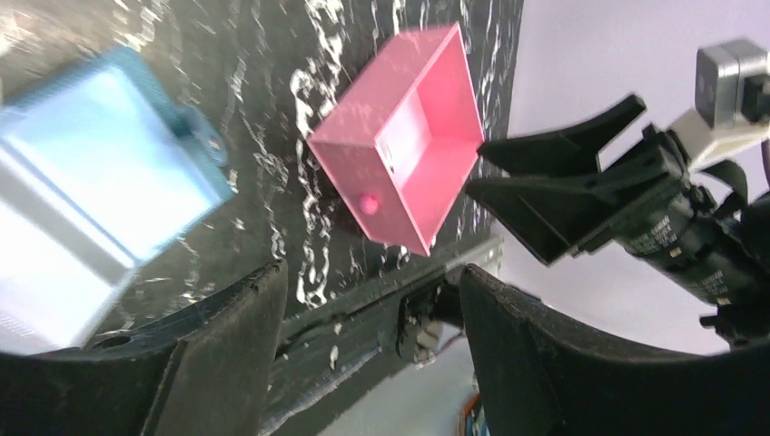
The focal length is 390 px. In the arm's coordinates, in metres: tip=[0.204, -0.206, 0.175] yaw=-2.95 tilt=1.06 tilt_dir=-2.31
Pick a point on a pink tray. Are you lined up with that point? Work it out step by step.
Pink tray: at (399, 145)
Spot straight below the gripper: (170, 204)
Offset right in the image ~ 0.272 m
Offset up in the image ~ 0.002 m
Image right, in the arm's axes = (cos(yaw), sin(yaw)) = (cos(-2.95), sin(-2.95)) = (-0.982, -0.190)
Image up, in the arm's axes = (-sin(yaw), cos(yaw)) = (0.190, -0.982)
Move = offset right * image right + offset up * image up = 0.272 * (-0.982, -0.190) + 0.002 * (0.190, -0.982) = (-0.267, -0.054) m
New position = tip + move = (0.204, -0.206) + (-0.267, -0.054) = (-0.063, -0.260) m
Distance to move = sqrt((-0.267)**2 + (-0.054)**2) = 0.272 m
Lined up (within 0.02 m)? 0.272 >= 0.02, so no
